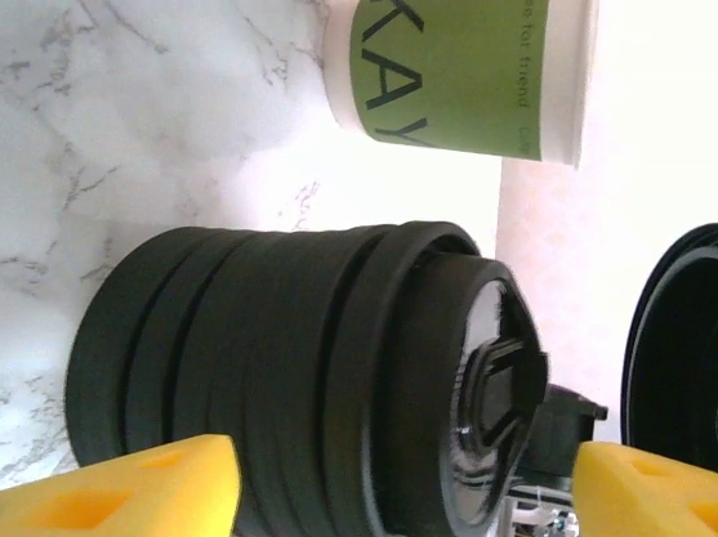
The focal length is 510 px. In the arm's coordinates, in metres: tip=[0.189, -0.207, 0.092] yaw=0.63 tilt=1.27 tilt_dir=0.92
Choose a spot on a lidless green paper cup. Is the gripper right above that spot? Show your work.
Lidless green paper cup: pixel (473, 76)
Where the gripper would land: (317, 447)
Gap right in the picture ≈ 0.124 m
Gap up in the picture ≈ 0.092 m
Picture right, in the arm's axes = (cos(yaw), sin(yaw)) = (cos(0.63), sin(0.63)) = (0.808, 0.589)
Picture up, in the arm's axes = (-sin(yaw), cos(yaw)) = (-0.589, 0.808)
Move = gap right × picture right + gap up × picture up = 0.124 × (0.808, 0.589) + 0.092 × (-0.589, 0.808) = (0.046, 0.147) m
Target = tip + move = (0.189, -0.207) + (0.046, 0.147) = (0.235, -0.060) m
Length of the move = √(0.046² + 0.147²) = 0.154 m
Lined up (within 0.02 m)? 0.154 ≥ 0.02, so no
